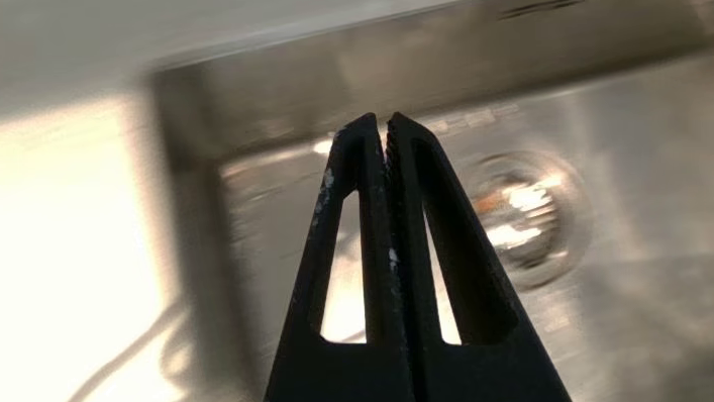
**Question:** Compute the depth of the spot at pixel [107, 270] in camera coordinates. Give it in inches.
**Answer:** 13.5 inches.

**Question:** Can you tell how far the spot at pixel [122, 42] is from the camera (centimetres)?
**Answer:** 37.2 centimetres.

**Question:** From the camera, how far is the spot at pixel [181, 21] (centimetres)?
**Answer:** 37.7 centimetres.

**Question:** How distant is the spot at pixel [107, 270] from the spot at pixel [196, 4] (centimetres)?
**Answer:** 16.1 centimetres.

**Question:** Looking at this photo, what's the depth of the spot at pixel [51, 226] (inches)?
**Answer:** 13.6 inches.

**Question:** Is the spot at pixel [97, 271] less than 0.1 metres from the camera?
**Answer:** No.

